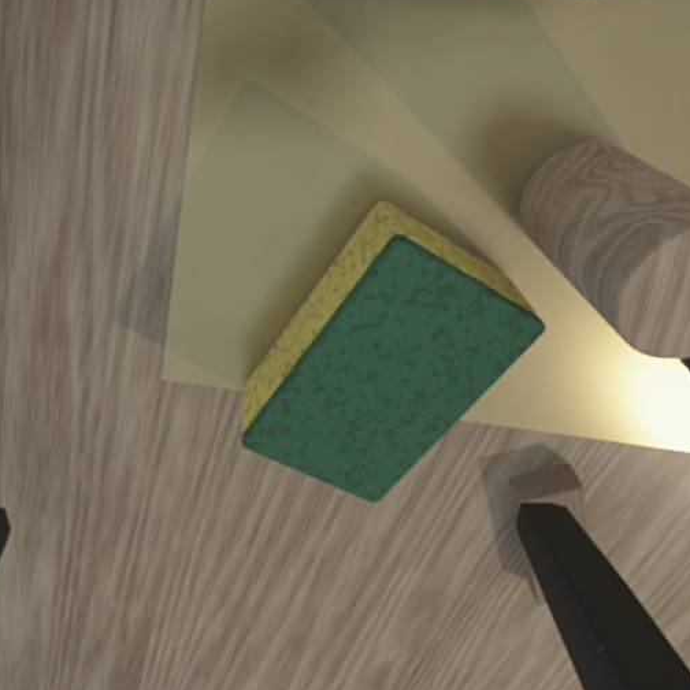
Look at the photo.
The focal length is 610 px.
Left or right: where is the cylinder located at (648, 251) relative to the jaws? Right.
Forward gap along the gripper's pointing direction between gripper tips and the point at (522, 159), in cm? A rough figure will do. About 14 cm.
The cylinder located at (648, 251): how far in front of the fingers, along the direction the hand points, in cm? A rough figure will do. About 7 cm.
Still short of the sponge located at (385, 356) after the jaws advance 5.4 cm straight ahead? Yep.
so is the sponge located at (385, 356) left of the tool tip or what Nope.
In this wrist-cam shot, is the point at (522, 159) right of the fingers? Yep.
